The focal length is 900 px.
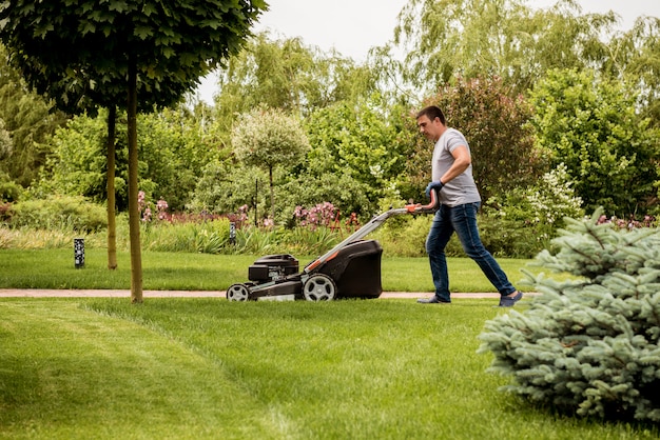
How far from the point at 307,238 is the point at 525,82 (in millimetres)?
12616

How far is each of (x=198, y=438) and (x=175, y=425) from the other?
27 cm

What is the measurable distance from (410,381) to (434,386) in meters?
0.17

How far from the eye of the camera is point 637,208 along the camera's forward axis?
23.5 metres

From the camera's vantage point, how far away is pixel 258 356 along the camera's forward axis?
595 centimetres

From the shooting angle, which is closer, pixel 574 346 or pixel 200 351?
pixel 574 346

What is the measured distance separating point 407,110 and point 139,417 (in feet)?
72.0

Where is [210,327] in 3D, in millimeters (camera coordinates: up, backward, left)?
(-873, -7242, 967)

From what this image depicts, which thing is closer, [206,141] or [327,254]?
[327,254]

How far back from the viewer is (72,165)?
79.4 ft

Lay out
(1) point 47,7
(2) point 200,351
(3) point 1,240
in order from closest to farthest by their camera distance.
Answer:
(2) point 200,351 → (1) point 47,7 → (3) point 1,240

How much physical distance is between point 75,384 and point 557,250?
1275 cm

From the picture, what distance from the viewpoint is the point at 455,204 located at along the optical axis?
8516 mm

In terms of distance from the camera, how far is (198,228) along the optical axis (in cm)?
1791

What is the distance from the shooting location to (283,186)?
22.3 meters

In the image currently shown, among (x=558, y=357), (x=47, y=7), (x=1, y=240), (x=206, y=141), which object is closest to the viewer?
(x=558, y=357)

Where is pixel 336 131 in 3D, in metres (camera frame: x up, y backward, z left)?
(2.62, -26.33, -0.20)

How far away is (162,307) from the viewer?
8.73 m

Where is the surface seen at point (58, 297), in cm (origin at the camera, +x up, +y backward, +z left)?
(-87, -1011, 306)

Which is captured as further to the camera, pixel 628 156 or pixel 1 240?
pixel 628 156

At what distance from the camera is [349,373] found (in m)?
5.36

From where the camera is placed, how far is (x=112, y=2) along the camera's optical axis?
25.1ft

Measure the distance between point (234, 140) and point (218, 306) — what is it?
1200 cm
